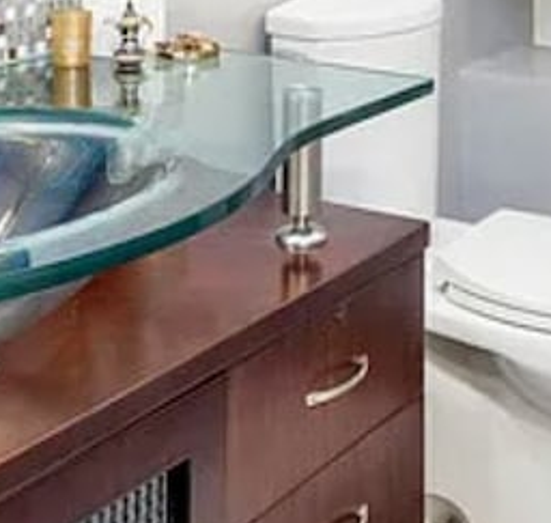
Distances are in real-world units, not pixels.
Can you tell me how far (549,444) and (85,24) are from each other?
0.93 m

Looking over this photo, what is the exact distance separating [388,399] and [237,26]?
850mm

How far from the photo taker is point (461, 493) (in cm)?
254

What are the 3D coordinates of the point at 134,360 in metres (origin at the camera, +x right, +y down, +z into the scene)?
(-0.12, 0.08, 1.43)

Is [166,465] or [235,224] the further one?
[235,224]

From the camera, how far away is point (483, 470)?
8.22 feet

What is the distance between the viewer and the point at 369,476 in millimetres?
1812

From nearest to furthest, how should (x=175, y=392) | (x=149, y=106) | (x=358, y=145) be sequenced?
1. (x=175, y=392)
2. (x=149, y=106)
3. (x=358, y=145)

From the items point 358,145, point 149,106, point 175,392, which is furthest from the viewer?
point 358,145

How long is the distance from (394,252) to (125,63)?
439 millimetres

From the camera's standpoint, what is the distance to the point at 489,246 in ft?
8.18

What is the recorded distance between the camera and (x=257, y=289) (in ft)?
5.36

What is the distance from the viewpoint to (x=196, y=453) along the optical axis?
1.47 meters

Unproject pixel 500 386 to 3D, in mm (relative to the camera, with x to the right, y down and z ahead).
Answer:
(330, 184, 2478)

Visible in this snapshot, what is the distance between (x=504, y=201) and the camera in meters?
3.28

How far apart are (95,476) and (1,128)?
0.50 m

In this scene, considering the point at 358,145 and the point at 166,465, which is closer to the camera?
the point at 166,465

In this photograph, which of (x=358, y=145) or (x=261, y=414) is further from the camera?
(x=358, y=145)

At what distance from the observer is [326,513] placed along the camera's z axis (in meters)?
1.72

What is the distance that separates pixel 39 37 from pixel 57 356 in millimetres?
714

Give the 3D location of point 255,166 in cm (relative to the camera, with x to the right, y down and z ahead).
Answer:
(-2, -9, 153)

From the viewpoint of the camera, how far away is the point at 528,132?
3235mm

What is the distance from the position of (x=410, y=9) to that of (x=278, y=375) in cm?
104
